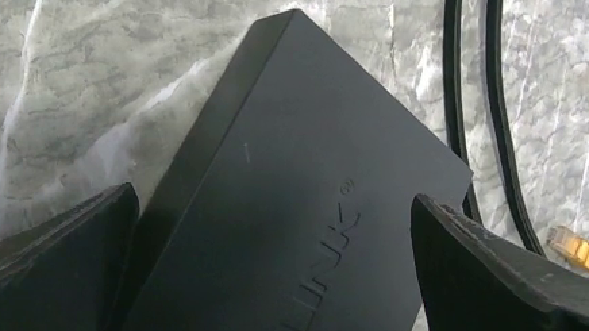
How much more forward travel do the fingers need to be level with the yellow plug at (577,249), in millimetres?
53 mm.
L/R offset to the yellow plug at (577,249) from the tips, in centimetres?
Right: 15.6 cm.
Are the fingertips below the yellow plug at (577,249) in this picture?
No.
